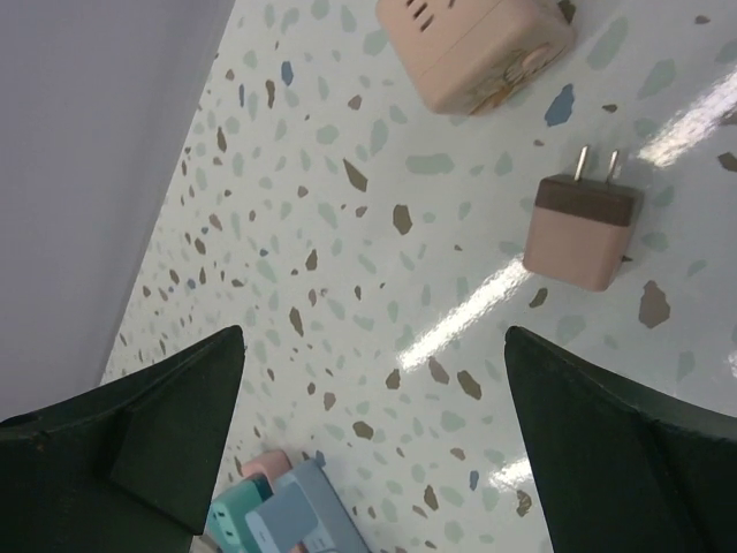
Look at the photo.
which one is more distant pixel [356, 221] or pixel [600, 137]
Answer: pixel [356, 221]
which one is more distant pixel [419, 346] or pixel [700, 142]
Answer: pixel [419, 346]
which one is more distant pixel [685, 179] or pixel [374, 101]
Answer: pixel [374, 101]
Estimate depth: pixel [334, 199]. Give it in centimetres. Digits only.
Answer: 32
